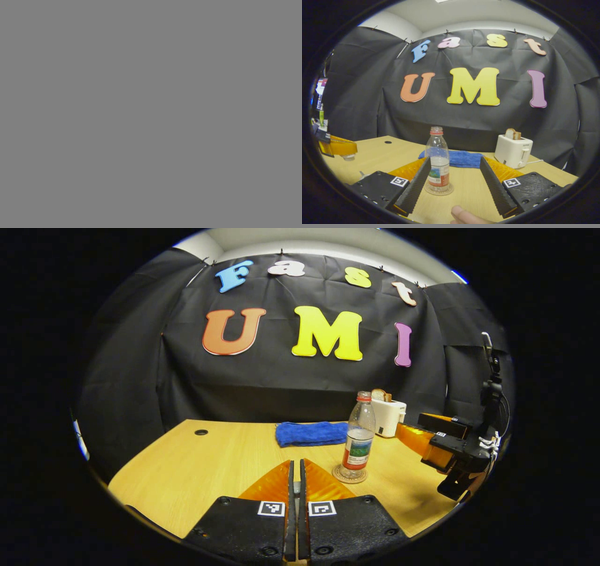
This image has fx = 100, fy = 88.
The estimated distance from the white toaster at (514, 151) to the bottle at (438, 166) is 12.9 inches.
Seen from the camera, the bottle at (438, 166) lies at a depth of 7.8 inches.
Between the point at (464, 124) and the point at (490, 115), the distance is 7.0 inches.
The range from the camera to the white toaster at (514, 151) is 13.0 inches.
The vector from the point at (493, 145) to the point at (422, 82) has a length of 31.3 inches.
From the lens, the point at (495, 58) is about 24.2 inches away.
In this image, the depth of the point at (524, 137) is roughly 19.4 inches.
